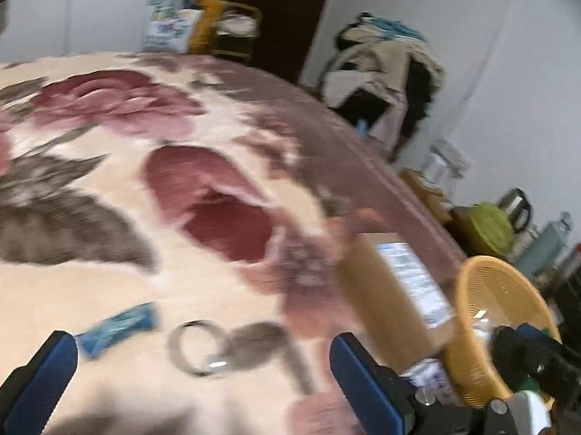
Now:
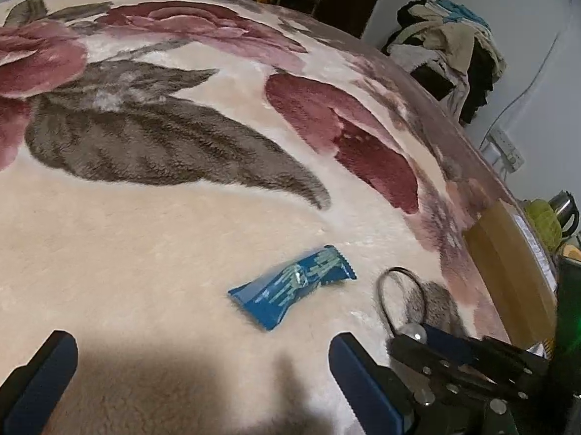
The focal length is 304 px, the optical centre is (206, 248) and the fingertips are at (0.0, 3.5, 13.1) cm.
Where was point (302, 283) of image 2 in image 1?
[112, 332]
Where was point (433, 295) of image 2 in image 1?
[257, 334]
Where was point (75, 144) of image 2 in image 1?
[0, 234]
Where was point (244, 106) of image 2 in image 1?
[117, 190]
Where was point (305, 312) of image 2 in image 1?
[121, 350]
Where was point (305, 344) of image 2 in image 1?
[115, 371]
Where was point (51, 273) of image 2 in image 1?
out of view
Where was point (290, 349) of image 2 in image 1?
[105, 374]
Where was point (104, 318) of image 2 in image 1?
[9, 355]
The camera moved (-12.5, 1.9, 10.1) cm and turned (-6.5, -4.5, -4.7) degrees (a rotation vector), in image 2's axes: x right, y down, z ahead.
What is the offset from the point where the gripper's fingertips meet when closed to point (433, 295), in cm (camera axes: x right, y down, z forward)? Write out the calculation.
Same point in image 1: (257, 334)
Lens distortion: too large to triangulate
Estimated depth ≈ 21.0 cm
Right of the camera ≈ 19.9 cm
Down from the camera ≈ 4.1 cm
Offset = (right, down, depth) - fingertips = (19.9, 4.1, 21.0) - (0.0, 3.5, 13.1) = (19.9, 0.6, 7.9) cm
Would the fingertips close on that exact spot? no
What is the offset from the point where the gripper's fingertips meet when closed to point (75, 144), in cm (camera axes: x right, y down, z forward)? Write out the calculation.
Same point in image 1: (0, 234)
Lens distortion: too large to triangulate
Estimated depth ≈ 25.2 cm
Right of the camera ≈ -12.2 cm
Down from the camera ≈ -9.7 cm
Offset = (right, down, depth) - fingertips = (-12.2, -9.7, 25.2) - (0.0, 3.5, 13.1) = (-12.2, -13.2, 12.1) cm
Would the fingertips close on that exact spot? no
